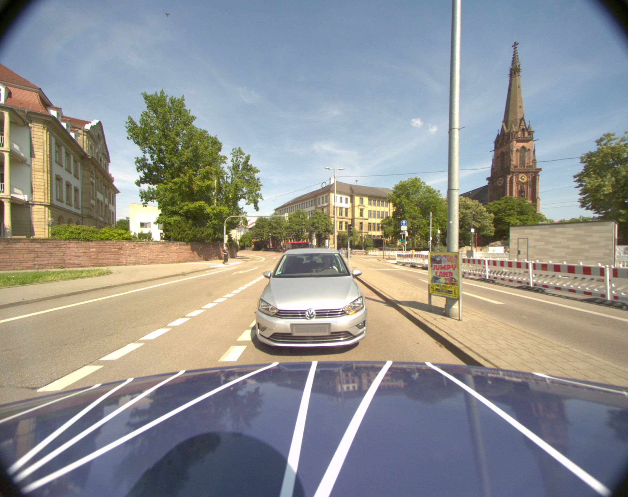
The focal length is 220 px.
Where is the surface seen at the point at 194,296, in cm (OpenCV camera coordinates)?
(-451, 170, 822)

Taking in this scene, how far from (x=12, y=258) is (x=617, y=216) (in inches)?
2815

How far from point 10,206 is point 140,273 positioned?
709 inches

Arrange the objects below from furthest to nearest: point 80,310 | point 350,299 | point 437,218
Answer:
point 437,218
point 80,310
point 350,299

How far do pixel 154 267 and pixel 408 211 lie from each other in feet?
176

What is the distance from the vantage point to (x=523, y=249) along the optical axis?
42.1 feet

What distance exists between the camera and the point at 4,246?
14.4m

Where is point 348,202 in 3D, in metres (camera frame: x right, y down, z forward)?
(10.99, -16.14, 73.98)

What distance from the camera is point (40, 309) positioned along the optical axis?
6.78 metres

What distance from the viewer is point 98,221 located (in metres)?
37.2

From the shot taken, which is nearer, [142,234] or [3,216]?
[3,216]

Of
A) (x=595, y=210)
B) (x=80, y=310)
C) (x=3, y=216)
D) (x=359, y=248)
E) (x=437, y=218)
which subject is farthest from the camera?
(x=359, y=248)

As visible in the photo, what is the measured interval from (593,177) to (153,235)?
10234cm

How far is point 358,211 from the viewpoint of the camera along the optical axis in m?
73.2

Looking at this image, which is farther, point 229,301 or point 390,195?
point 390,195

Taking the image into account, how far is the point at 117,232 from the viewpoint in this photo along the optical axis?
1943 centimetres

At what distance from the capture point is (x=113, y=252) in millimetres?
18677

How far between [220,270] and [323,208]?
5822 cm

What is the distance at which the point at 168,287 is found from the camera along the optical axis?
33.7 ft

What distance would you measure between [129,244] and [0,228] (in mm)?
15346

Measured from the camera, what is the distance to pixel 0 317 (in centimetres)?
601

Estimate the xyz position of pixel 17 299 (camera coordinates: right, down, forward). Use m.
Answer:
(-10.02, 1.63, 7.42)
